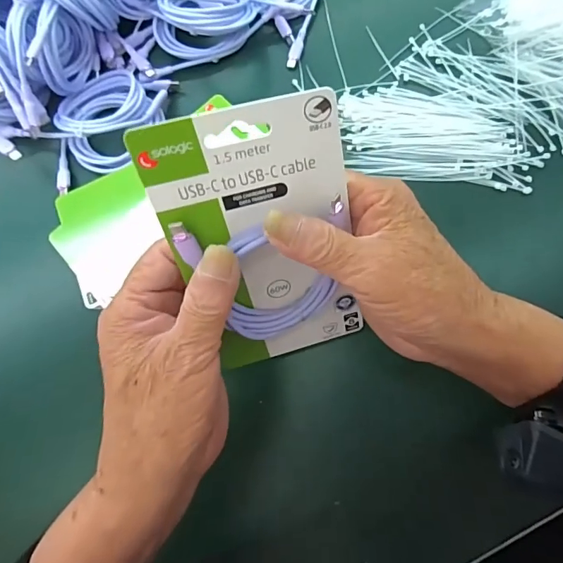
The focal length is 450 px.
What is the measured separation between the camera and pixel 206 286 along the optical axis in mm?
233

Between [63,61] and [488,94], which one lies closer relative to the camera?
[488,94]

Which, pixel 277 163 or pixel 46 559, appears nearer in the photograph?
pixel 277 163

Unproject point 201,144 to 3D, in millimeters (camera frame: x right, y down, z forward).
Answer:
(-37, -66, 212)

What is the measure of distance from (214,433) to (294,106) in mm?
178

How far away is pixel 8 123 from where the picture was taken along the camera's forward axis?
0.413 m

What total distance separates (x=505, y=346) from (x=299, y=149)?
0.483ft

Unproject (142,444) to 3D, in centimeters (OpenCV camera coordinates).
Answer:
(-6.2, 7.3, 23.2)

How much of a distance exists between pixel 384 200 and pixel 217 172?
8.9 cm

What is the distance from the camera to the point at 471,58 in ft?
1.199

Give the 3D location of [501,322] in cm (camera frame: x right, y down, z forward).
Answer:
(11.4, 2.0, 22.8)

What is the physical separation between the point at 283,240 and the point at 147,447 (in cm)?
11.4

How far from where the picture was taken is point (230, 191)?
0.232 meters

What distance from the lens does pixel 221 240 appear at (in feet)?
0.816

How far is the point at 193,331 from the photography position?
0.236 meters

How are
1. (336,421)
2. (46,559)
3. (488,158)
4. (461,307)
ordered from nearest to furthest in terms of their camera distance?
1. (461,307)
2. (46,559)
3. (488,158)
4. (336,421)

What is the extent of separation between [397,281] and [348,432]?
20.1cm

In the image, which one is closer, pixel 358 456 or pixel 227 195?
pixel 227 195

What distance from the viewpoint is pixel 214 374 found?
244mm

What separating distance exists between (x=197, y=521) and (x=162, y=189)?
260 millimetres

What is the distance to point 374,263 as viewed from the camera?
219mm

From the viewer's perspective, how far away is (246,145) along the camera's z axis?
0.216 meters

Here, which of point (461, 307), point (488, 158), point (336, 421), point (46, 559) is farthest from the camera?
point (336, 421)
